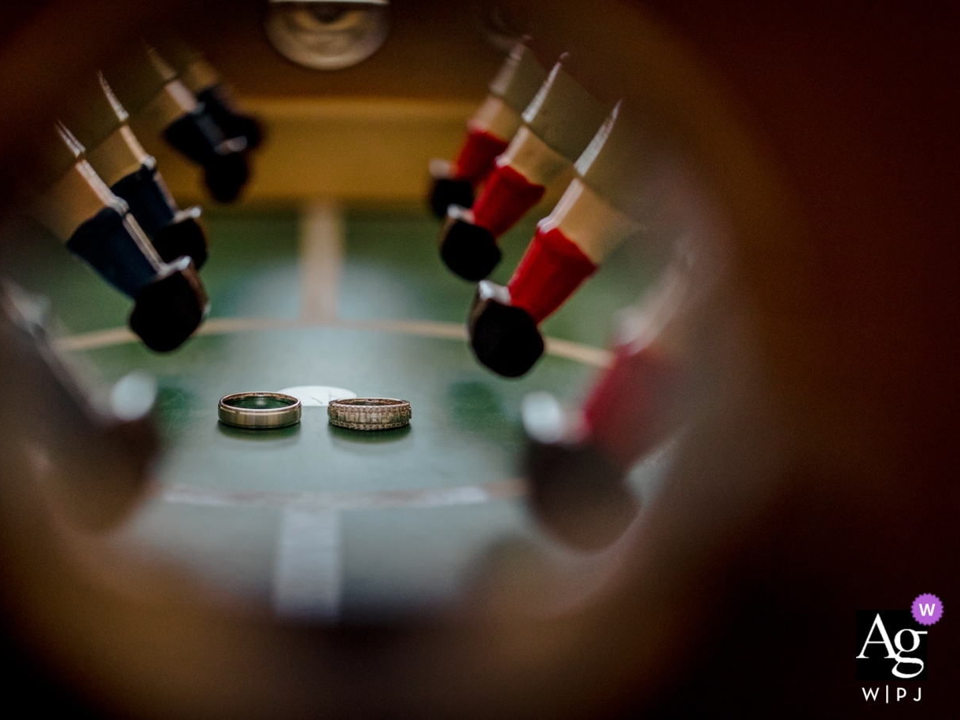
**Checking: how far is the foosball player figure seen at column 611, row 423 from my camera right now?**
About 0.286 metres.

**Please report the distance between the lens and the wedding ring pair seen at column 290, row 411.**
About 0.306 metres.

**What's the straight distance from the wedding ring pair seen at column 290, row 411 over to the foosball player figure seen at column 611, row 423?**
About 0.073 metres.

